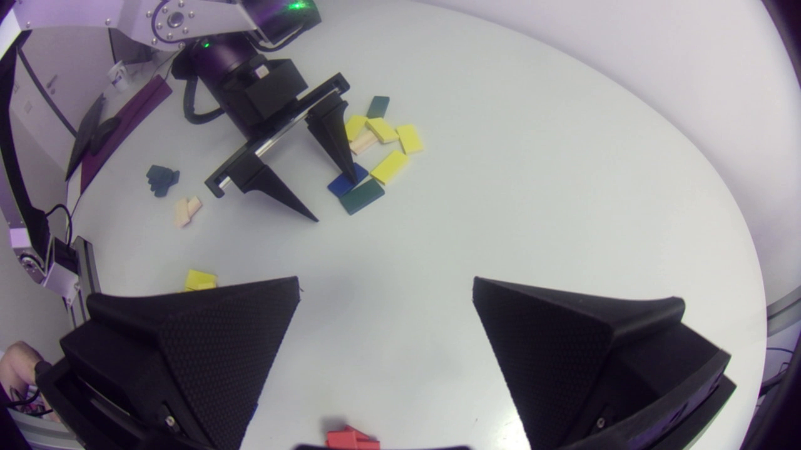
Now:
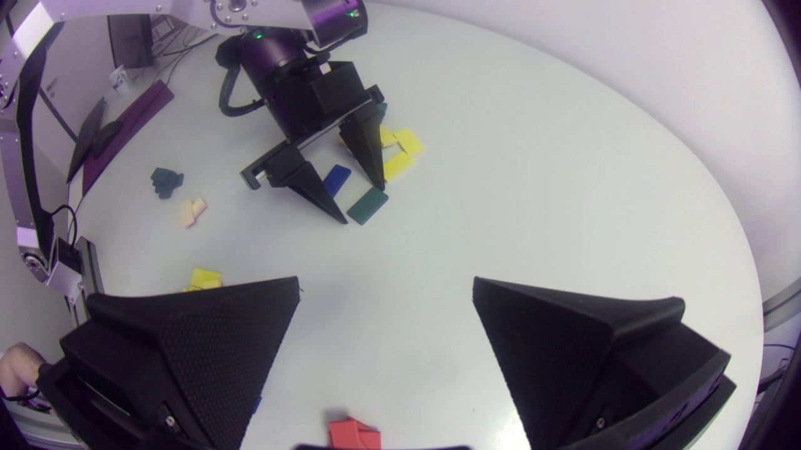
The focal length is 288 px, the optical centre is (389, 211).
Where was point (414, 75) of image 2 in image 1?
[416, 68]
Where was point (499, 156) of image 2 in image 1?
[504, 153]
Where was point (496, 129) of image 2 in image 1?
[501, 124]
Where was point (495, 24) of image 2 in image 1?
[499, 17]
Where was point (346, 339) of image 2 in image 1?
[345, 343]
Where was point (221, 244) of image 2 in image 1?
[217, 244]
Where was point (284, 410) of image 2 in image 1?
[282, 416]
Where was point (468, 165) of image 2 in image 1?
[472, 162]
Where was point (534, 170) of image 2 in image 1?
[540, 168]
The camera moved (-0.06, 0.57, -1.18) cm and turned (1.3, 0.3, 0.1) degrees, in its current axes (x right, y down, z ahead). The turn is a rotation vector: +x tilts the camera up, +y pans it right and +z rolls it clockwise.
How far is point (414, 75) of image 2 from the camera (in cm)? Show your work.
Same point in image 1: (416, 68)
Lens distortion: too large to triangulate
Depth ≈ 42.3 cm
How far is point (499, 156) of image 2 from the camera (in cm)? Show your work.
Same point in image 1: (504, 153)
Lens distortion: too large to triangulate
Depth ≈ 32.6 cm
